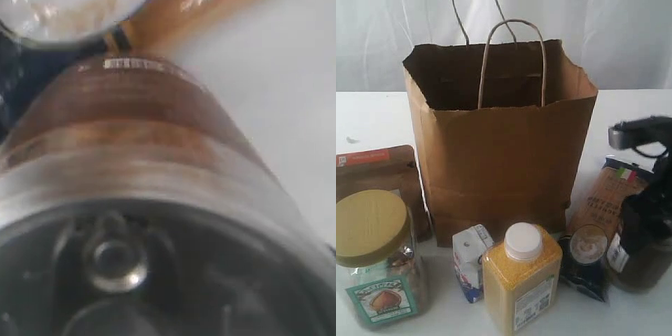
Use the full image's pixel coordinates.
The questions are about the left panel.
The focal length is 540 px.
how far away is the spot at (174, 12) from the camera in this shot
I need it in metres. Somewhere near 0.204 metres.
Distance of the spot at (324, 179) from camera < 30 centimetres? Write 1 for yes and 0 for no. 1
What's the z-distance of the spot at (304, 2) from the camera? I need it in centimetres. Depth: 21.7 centimetres.
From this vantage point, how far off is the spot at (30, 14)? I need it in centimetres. It's roughly 20.6 centimetres from the lens.
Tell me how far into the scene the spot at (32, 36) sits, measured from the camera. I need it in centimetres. The camera is 20.7 centimetres from the spot at (32, 36).
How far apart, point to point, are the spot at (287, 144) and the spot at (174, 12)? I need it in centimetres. Best guess: 7.4 centimetres.
